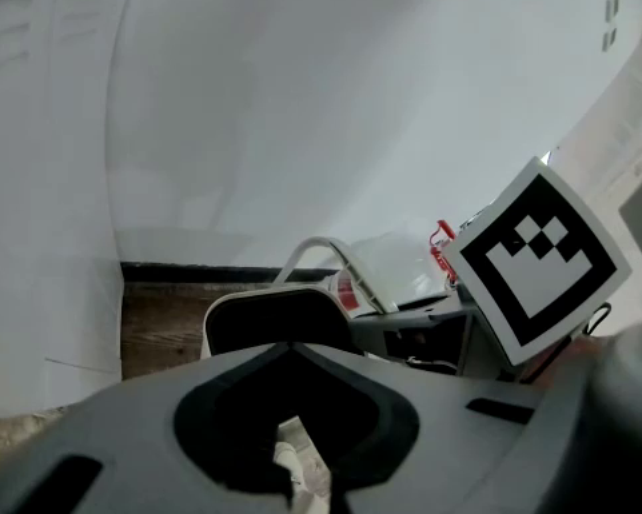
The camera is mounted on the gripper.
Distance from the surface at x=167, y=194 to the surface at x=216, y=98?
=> 169 mm.
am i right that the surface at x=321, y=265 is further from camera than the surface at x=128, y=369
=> Yes.
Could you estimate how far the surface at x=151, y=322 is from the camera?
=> 388 mm.
